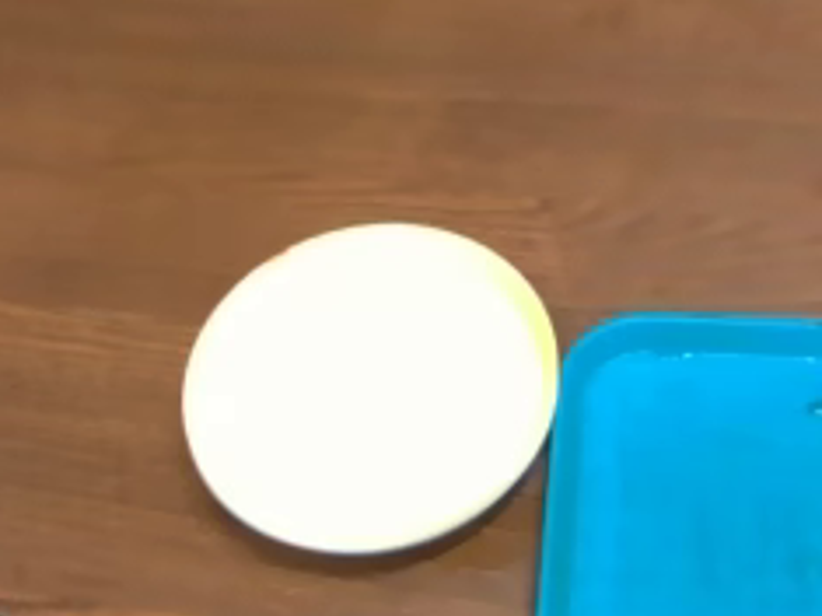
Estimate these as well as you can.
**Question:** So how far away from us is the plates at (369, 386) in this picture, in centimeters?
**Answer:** 59.3 cm

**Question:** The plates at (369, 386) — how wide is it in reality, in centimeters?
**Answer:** 18.8 cm

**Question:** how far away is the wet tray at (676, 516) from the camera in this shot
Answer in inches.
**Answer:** 21.4 in

